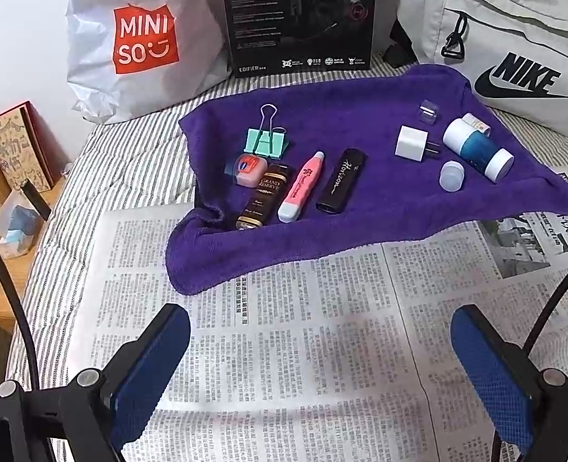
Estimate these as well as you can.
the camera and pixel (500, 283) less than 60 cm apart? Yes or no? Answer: Yes.
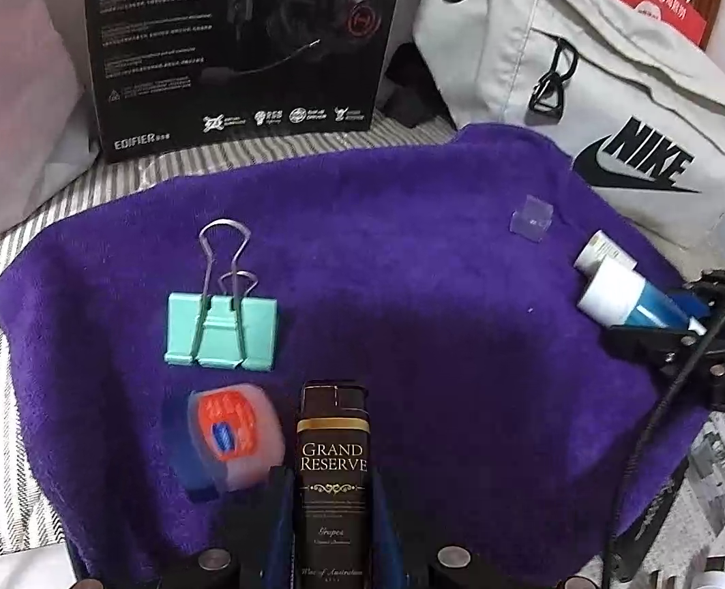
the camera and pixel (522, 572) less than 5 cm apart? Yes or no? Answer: No.
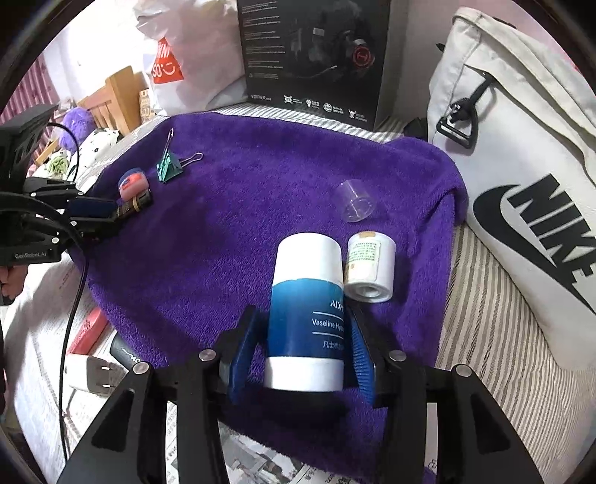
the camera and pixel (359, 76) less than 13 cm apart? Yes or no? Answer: No.
